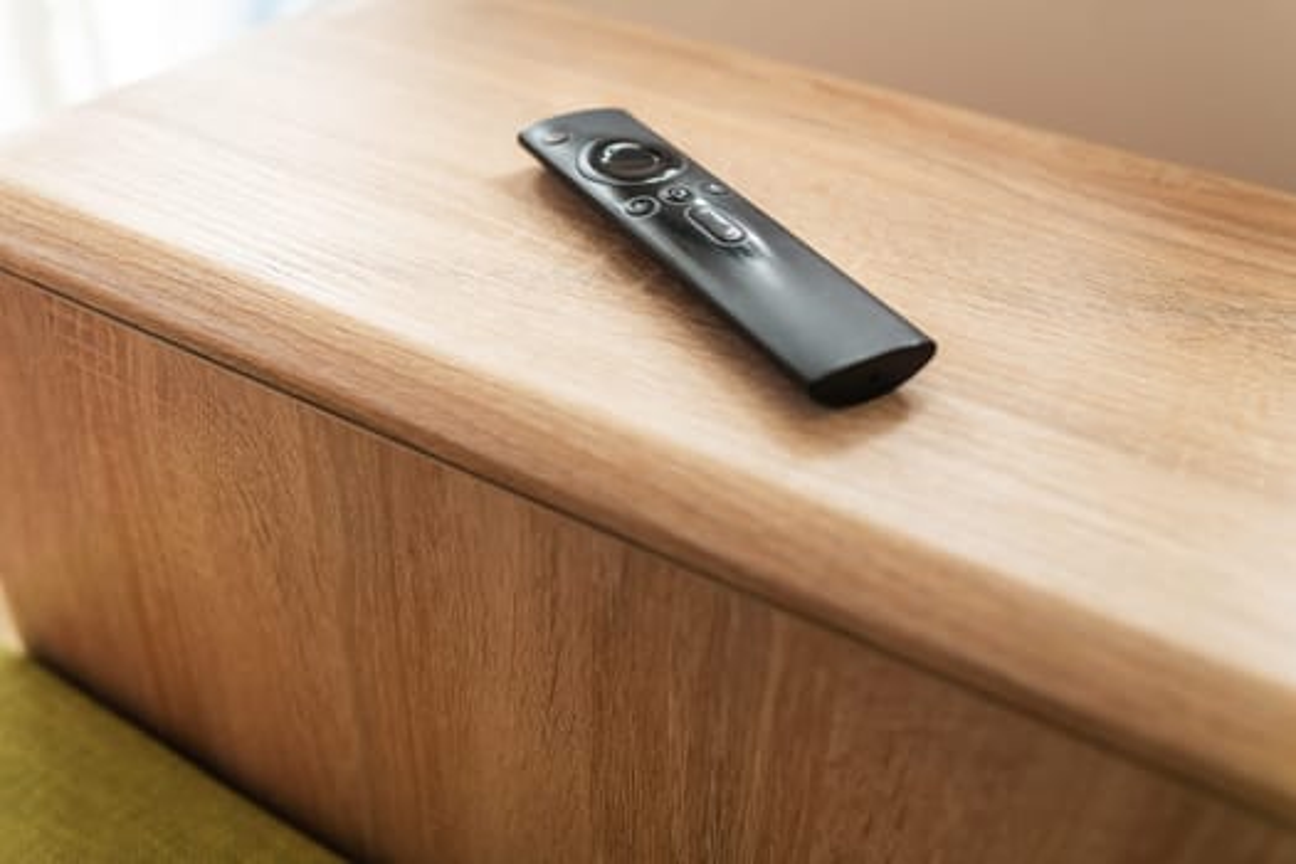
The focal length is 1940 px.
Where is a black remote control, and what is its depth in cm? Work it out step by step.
Pixel: (736, 257)
Edge pixels: (549, 119), (899, 381)
Size in the image = sqrt((899 - 549)**2 + (381 - 119)**2) = 437 px
Actual size ~ 11.3 cm
Distance from the camera = focal length * actual size / size in the image = 1940 * 11.3 / 437 = 50.2 cm
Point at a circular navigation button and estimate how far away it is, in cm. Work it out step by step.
Pixel: (628, 161)
Edge pixels: (581, 159), (682, 164)
Size in the image = sqrt((682 - 581)**2 + (164 - 159)**2) = 101 px
Actual size ~ 2.9 cm
Distance from the camera = focal length * actual size / size in the image = 1940 * 2.9 / 101 = 55.7 cm
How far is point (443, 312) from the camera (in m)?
0.493
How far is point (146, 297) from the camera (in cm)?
50.4
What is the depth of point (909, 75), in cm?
72.6
